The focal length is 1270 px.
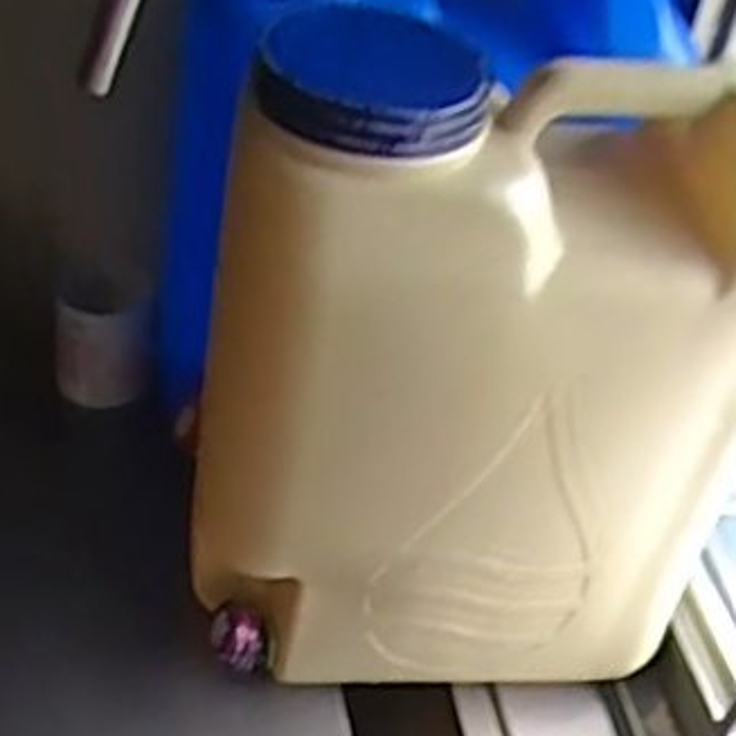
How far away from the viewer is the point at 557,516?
744 mm

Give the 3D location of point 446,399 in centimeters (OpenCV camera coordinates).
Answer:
(4.0, 1.7, 66.3)

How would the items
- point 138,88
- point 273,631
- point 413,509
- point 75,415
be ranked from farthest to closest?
point 75,415 > point 138,88 > point 273,631 > point 413,509

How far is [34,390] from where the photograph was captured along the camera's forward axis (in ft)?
4.211

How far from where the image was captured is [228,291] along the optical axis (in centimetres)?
77.6

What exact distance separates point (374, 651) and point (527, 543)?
0.137 m

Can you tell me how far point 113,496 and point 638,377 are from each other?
2.553 feet

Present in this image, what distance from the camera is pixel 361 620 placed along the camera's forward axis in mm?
795

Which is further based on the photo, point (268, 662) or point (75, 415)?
point (75, 415)

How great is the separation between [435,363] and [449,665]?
27.6 cm

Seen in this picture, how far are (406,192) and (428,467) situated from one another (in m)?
0.161

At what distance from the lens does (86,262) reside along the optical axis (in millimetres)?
1125

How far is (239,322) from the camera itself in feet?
2.474

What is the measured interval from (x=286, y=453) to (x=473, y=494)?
108 mm

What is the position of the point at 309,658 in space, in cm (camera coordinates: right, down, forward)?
(-3.8, 19.2, 82.6)

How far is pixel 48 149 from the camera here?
1.019m

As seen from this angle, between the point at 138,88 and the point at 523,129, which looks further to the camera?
the point at 138,88

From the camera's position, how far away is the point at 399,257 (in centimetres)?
60.6

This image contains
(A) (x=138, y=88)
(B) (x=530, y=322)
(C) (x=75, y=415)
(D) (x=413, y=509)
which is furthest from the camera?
(C) (x=75, y=415)

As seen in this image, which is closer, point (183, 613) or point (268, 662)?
point (268, 662)

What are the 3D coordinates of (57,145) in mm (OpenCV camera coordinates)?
(-248, -178, 1013)

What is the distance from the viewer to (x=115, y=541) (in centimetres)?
134.7

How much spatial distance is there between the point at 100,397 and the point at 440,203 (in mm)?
541
